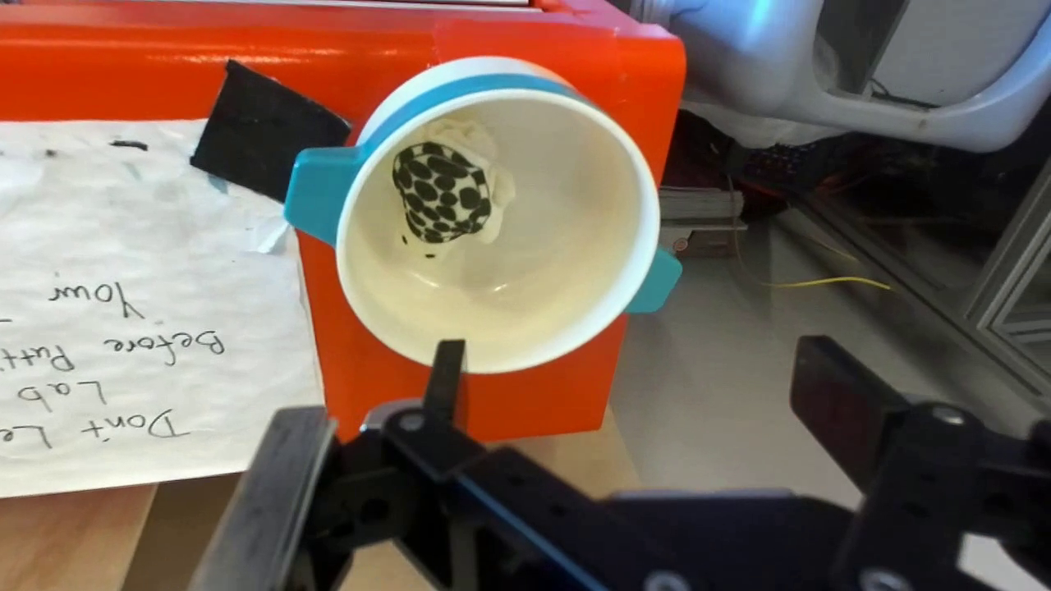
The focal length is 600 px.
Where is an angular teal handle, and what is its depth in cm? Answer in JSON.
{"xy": [326, 169], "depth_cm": 20.4}
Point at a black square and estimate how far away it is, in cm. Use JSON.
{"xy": [268, 121], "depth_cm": 24.3}
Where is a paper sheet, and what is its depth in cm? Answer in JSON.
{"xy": [158, 354], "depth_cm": 29.7}
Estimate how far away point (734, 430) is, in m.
0.813
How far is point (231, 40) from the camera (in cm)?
23.0
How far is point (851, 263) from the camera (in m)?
1.161
